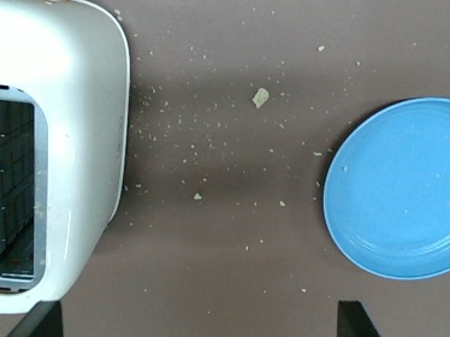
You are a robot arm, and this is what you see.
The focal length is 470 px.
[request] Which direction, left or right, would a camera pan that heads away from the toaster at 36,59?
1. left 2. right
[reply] 2
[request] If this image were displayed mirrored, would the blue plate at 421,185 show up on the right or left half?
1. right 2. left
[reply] 2
